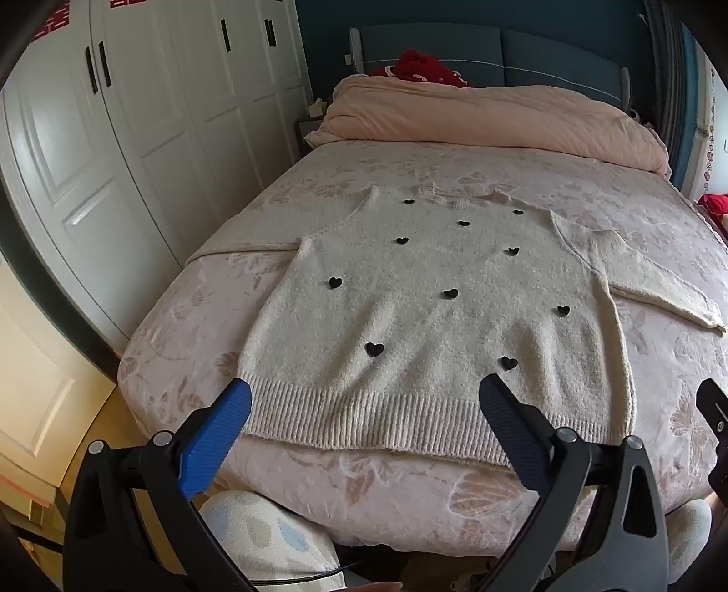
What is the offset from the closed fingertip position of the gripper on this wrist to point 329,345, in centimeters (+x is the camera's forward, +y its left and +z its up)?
(19.7, 4.0, -2.4)

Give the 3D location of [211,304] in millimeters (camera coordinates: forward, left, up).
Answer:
(398, 240, -13)

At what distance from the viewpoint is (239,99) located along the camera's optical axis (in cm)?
110.2

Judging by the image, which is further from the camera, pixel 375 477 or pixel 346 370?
pixel 346 370

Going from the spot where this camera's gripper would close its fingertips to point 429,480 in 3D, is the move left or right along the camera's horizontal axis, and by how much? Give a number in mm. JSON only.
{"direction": "right", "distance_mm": 60}

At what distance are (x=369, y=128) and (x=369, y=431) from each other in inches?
37.72

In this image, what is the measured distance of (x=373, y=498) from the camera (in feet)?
0.674

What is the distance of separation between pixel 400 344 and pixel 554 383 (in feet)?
0.597

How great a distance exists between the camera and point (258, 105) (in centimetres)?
125.7

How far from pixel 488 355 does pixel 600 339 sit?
0.547 ft

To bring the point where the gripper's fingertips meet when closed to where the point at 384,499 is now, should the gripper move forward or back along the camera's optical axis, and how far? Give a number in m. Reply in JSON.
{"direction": "forward", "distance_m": 0.073}

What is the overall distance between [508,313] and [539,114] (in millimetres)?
971

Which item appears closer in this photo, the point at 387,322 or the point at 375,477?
the point at 375,477

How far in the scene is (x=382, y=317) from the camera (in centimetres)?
34.6

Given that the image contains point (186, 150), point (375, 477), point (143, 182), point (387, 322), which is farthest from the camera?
point (186, 150)

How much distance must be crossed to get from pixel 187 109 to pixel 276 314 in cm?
114.8

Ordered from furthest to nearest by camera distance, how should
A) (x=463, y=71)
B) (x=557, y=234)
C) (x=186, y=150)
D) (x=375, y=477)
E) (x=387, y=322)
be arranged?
(x=463, y=71)
(x=186, y=150)
(x=557, y=234)
(x=387, y=322)
(x=375, y=477)

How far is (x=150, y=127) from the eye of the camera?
0.693m

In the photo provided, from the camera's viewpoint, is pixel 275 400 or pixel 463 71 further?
pixel 463 71

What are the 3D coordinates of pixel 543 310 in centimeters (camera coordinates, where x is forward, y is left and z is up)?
(30.9, -23.3, -1.9)

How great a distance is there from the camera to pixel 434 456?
223 millimetres

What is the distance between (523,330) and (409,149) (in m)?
0.729

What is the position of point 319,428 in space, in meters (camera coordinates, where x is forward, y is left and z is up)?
(0.256, 0.044, -0.131)

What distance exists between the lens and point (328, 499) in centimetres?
20.9

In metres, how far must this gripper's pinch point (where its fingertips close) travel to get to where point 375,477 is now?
0.158

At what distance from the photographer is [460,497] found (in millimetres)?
193

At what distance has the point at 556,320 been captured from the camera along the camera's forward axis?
0.295m
